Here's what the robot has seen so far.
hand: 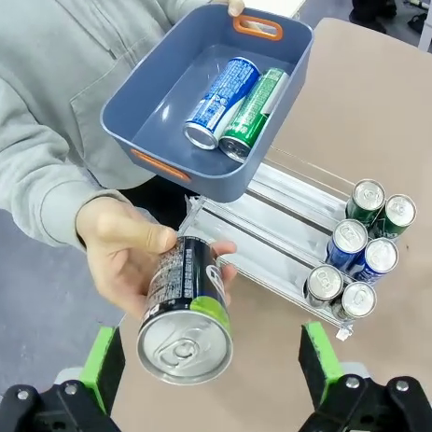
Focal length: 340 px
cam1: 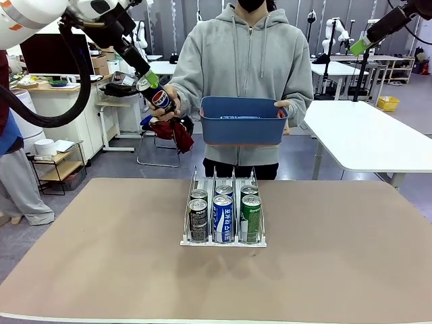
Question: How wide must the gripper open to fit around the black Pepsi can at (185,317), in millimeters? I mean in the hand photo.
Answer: 47 mm.

